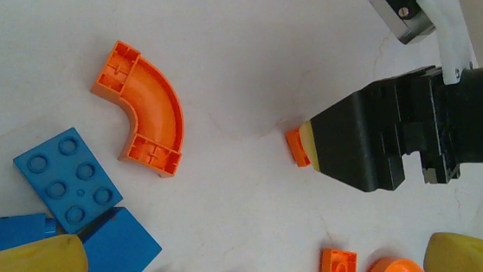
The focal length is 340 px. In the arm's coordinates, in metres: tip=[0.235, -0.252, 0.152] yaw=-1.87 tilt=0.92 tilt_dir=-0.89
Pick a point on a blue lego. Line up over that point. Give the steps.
Blue lego: at (62, 171)
Going straight down, the gripper lands at: (135, 238)
Error right in the picture ≈ -0.037 m
Error up in the picture ≈ 0.034 m
Picture right, in the arm's axes = (cos(yaw), sin(yaw)) = (cos(-1.87), sin(-1.87)) = (-0.295, -0.956)
Picture up, in the arm's axes = (-sin(yaw), cos(yaw)) = (0.956, -0.295)
Move = error right · picture right + error up · picture up = -0.037 · (-0.295, -0.956) + 0.034 · (0.956, -0.295) = (0.043, 0.025) m
Goal = tip + move = (0.235, -0.252) + (0.043, 0.025) = (0.278, -0.227) m
Length of the move = √(0.043² + 0.025²) = 0.050 m
Lined up to begin with (within 0.02 m)? 0.050 ≥ 0.02, so no
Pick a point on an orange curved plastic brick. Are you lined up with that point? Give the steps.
Orange curved plastic brick: at (130, 82)
Going straight down, the gripper lands at: (135, 238)
Error right in the picture ≈ -0.006 m
Error up in the picture ≈ 0.091 m
Picture right, in the arm's axes = (cos(yaw), sin(yaw)) = (cos(-1.87), sin(-1.87)) = (-0.295, -0.956)
Picture up, in the arm's axes = (-sin(yaw), cos(yaw)) = (0.956, -0.295)
Move = error right · picture right + error up · picture up = -0.006 · (-0.295, -0.956) + 0.091 · (0.956, -0.295) = (0.089, -0.021) m
Goal = tip + move = (0.235, -0.252) + (0.089, -0.021) = (0.324, -0.273) m
Length of the move = √(0.089² + (-0.021)²) = 0.091 m
Lined up (within 0.02 m)? 0.091 ≥ 0.02, so no
